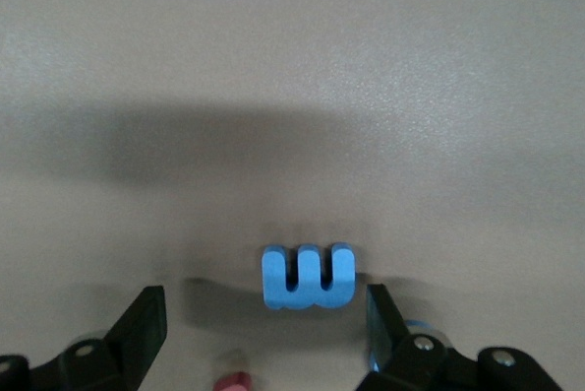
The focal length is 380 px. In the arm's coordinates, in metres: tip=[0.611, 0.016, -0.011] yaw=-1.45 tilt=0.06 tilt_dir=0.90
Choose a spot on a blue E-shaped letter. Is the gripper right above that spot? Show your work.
Blue E-shaped letter: at (310, 277)
Spot straight below the gripper: (266, 294)
Offset right in the image ≈ 0.018 m
Offset up in the image ≈ 0.014 m
Image right, in the arm's axes = (cos(yaw), sin(yaw)) = (cos(-1.45), sin(-1.45)) = (0.121, -0.993)
Image up, in the arm's axes = (-sin(yaw), cos(yaw)) = (0.993, 0.121)
Move = offset right × image right + offset up × image up = 0.018 × (0.121, -0.993) + 0.014 × (0.993, 0.121) = (0.016, -0.016) m
New position = tip + move = (0.611, 0.016) + (0.016, -0.016) = (0.627, 0.000) m
Distance to move = √(0.016² + (-0.016)²) = 0.023 m
Lined up (within 0.02 m)? 0.023 ≥ 0.02, so no
